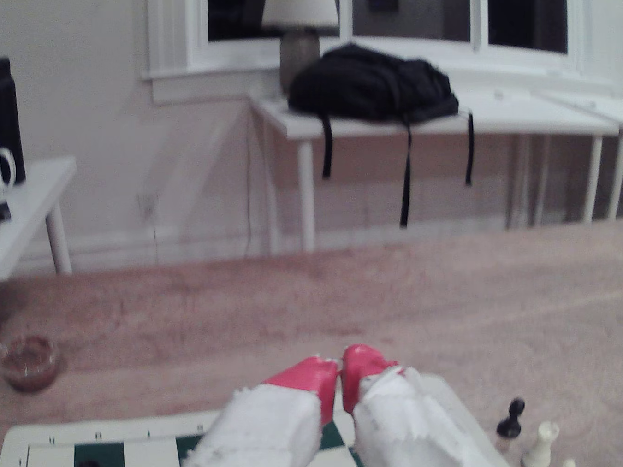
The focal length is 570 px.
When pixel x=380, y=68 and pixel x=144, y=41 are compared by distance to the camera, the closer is pixel x=380, y=68.
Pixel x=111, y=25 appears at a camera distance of 1.63 m.
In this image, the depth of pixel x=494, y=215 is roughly 2.20 m.
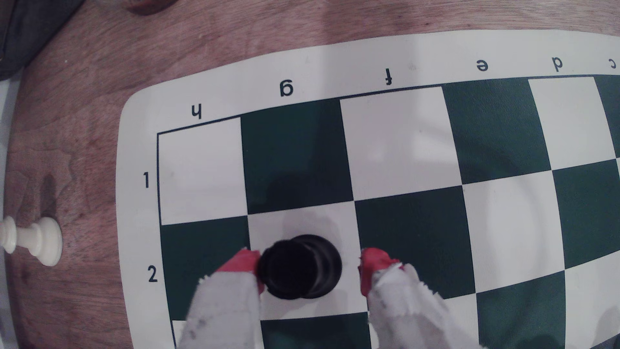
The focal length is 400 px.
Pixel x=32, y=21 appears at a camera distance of 0.14 m.
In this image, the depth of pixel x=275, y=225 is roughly 0.13 m.
